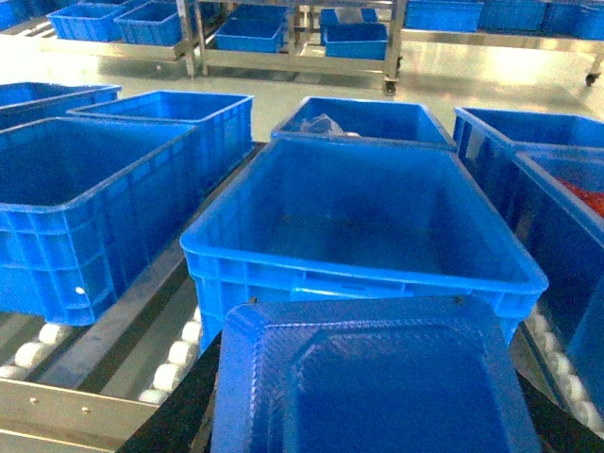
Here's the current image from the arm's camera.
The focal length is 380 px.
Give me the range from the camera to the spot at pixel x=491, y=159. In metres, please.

Approximately 0.788 m.

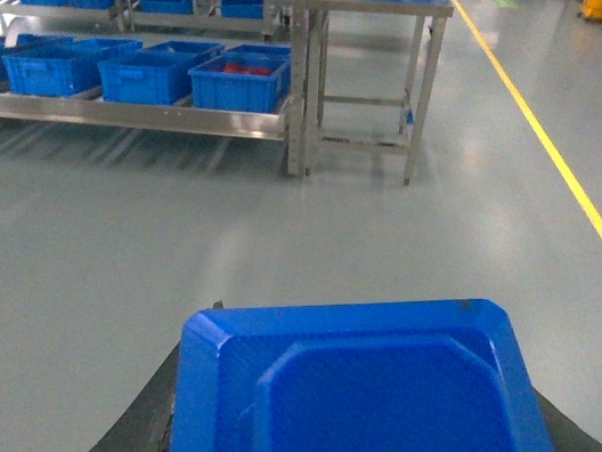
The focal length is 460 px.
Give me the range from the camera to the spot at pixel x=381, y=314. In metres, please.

Approximately 0.067 m.

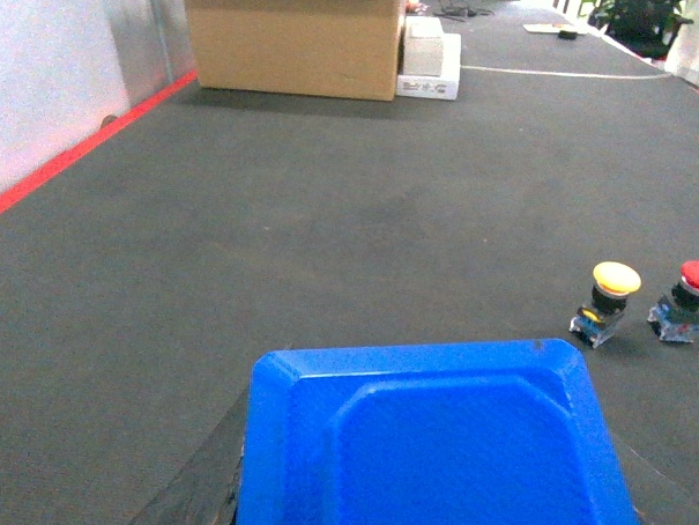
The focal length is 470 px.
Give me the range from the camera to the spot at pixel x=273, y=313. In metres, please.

Approximately 0.485 m.

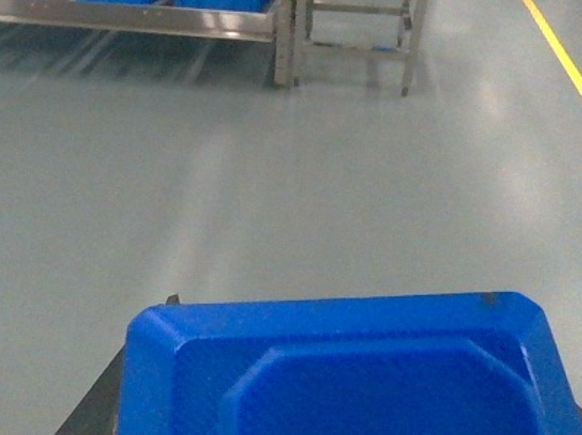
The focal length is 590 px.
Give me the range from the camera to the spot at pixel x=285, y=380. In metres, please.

Approximately 0.061 m.

